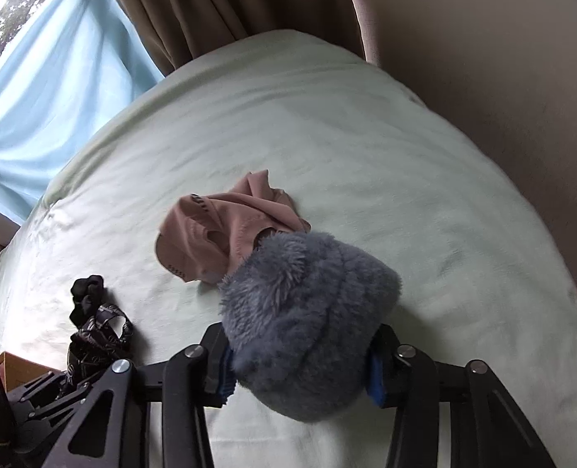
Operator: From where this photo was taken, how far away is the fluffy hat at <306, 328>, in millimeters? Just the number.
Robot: 81
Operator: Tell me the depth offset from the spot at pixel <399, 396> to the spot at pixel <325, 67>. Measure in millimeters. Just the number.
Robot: 246
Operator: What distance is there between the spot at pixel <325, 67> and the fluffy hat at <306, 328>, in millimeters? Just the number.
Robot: 361
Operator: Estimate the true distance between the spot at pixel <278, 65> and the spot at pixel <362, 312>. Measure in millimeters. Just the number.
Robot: 404
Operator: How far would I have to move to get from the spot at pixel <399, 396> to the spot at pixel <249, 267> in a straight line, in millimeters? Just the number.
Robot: 76
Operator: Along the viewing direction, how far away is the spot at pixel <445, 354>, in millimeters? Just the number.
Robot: 115
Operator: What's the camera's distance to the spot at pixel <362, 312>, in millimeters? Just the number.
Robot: 86
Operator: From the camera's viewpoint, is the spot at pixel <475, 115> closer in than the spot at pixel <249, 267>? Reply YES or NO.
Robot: NO.
